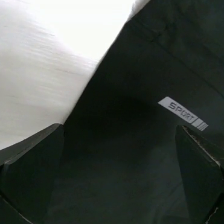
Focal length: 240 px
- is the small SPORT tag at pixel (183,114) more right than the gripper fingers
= yep
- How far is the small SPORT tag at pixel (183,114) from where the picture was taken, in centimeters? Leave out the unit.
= 20.4
